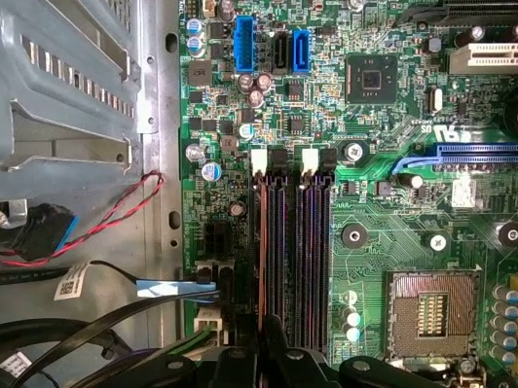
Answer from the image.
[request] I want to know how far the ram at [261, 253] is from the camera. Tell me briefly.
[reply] I'd say 168mm.
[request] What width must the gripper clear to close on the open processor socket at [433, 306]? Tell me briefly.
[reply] Somewhere near 41mm.
